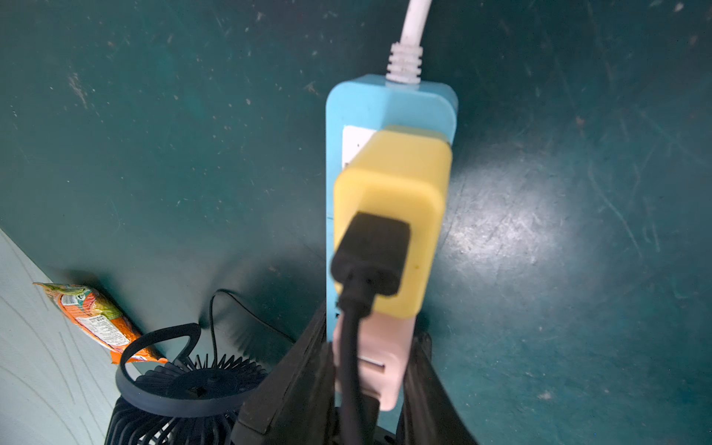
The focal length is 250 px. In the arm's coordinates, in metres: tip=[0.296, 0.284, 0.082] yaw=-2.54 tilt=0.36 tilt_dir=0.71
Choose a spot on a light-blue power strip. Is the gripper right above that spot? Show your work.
Light-blue power strip: pixel (369, 104)
Where the gripper would land: (404, 249)
Error right in the picture: about -0.010 m
Error up in the picture: about 0.081 m
Picture right, in the arm's axes = (cos(yaw), sin(yaw)) = (cos(-2.54), sin(-2.54)) = (-0.824, -0.566)
Picture up, in the arm's axes = (-sin(yaw), cos(yaw)) = (0.566, -0.824)
Move = error right * picture right + error up * picture up = -0.010 * (-0.824, -0.566) + 0.081 * (0.566, -0.824) = (0.054, -0.061) m
Goal = tip + move = (0.296, 0.284) + (0.054, -0.061) = (0.350, 0.223) m
Distance to move = sqrt(0.054^2 + (-0.061)^2) = 0.081 m
Lined up (within 0.02 m)? 0.081 >= 0.02, so no
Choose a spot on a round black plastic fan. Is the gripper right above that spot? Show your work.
Round black plastic fan: pixel (179, 405)
Where the gripper would land: (404, 249)
Error right in the picture: about -0.139 m
Error up in the picture: about -0.110 m
Picture right, in the arm's axes = (cos(yaw), sin(yaw)) = (cos(-2.54), sin(-2.54)) = (-0.824, -0.566)
Picture up, in the arm's axes = (-sin(yaw), cos(yaw)) = (0.566, -0.824)
Move = error right * picture right + error up * picture up = -0.139 * (-0.824, -0.566) + (-0.110) * (0.566, -0.824) = (0.052, 0.169) m
Goal = tip + move = (0.296, 0.284) + (0.052, 0.169) = (0.348, 0.453) m
Distance to move = sqrt(0.052^2 + 0.169^2) = 0.177 m
Lined up (within 0.02 m)? 0.177 >= 0.02, so no
